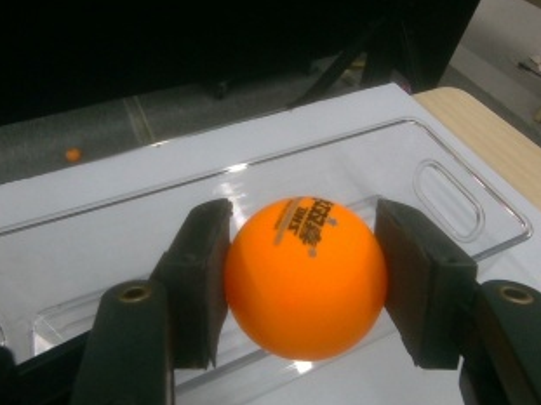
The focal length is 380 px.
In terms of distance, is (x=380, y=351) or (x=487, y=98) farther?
(x=487, y=98)

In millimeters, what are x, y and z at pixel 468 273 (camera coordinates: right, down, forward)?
(36, 13, 68)

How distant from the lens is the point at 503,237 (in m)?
0.200

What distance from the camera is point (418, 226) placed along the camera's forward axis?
0.081 metres

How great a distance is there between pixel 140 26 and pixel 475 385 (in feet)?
3.673

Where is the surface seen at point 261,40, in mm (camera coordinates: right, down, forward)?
(-28, -516, 1205)

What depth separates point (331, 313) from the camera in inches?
2.79

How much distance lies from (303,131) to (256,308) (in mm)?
277

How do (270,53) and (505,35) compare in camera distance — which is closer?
(270,53)

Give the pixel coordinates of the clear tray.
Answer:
(458, 192)

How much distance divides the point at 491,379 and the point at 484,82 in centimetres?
190.5

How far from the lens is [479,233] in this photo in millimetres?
215

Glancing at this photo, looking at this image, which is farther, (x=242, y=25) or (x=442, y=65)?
(x=442, y=65)

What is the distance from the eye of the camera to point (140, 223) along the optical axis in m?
0.201

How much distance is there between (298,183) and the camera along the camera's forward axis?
0.781ft

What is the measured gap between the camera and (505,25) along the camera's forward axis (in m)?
2.001

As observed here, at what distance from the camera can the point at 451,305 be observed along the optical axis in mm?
69

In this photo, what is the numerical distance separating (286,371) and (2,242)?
0.154 m

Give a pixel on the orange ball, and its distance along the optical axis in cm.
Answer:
(305, 277), 6.9 cm
